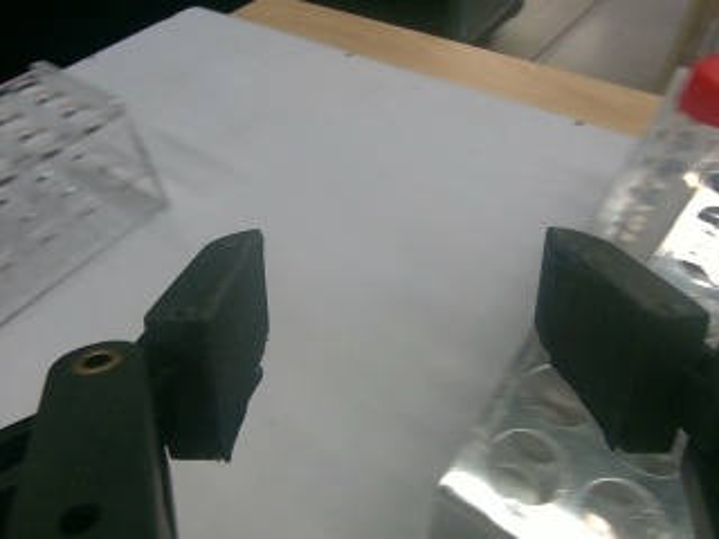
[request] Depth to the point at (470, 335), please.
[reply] 9.1 in from the camera.
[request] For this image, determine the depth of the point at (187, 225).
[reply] About 11.5 in.
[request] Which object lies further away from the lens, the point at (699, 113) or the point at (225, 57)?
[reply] I'd go with the point at (225, 57).
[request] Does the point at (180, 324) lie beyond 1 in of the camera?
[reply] yes
